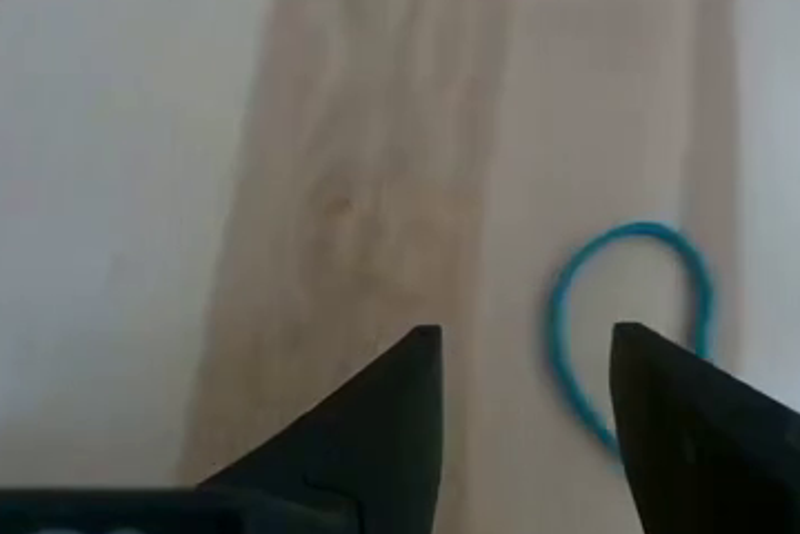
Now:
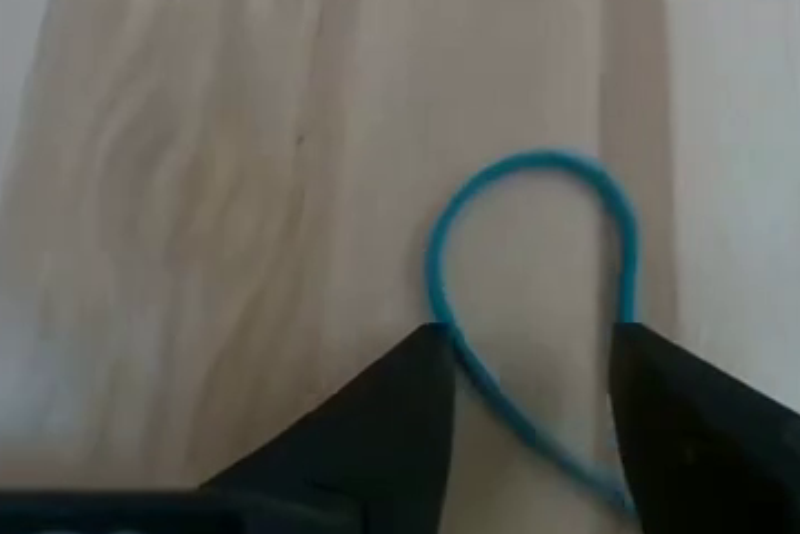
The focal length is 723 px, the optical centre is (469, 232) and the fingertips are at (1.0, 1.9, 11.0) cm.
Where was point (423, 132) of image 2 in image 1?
[548, 203]
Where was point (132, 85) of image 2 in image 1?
[321, 149]
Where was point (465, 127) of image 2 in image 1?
[581, 201]
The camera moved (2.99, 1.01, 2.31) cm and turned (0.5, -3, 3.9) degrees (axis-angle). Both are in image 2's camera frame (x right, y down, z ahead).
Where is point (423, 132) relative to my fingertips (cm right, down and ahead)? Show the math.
Match in image 1: (548, 203)
Lens distortion: small
Corrected for the turn = (548, 203) rotated by (-0.5, 3, -3.9) degrees = (585, 202)
Disparity in x = 585 - 423 = 162 px
Pixels from centre = 585 - 469 = 116 px
Depth = (focal length × move right - pixels from centre × move ahead) / disparity = (723 × 2.99 - 116 × 2.31) / 162 = (2161.77 - 267.96) / 162 = 1893.81 / 162 = 11.7 cm
Right of the camera = (x - centre x) × depth / focal length = (423 - 469) × 11.7 / 723 = -0.7 cm
Down from the camera = (y - centre y) × depth / focal length = (132 - 232) × 11.7 / 723 = -1.6 cm
Offset = (right, down, depth) - fingertips = (-0.7, -1.6, 11.7) - (1.0, 1.9, 11.0) = (-1.7, -3.5, 0.7) cm
Between the fingers? no
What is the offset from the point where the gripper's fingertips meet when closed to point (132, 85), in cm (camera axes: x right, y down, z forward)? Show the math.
Match in image 1: (321, 149)
Lens distortion: small
Corrected for the turn = (321, 149) rotated by (-0.5, 3, -3.9) degrees = (355, 165)
Disparity in x = 355 - 132 = 223 px
Pixels from centre = 355 - 469 = -114 px
Depth = (focal length × move right - pixels from centre × move ahead) / disparity = (723 × 2.99 - (-114) × 2.31) / 223 = (2161.77 - (-263.34)) / 223 = 2425.11 / 223 = 10.9 cm
Right of the camera = (x - centre x) × depth / focal length = (132 - 469) × 10.9 / 723 = -5.1 cm
Down from the camera = (y - centre y) × depth / focal length = (85 - 232) × 10.9 / 723 = -2.2 cm
Offset = (right, down, depth) - fingertips = (-5.1, -2.2, 10.9) - (1.0, 1.9, 11.0) = (-6.1, -4.1, -0.1) cm
Between the fingers? no
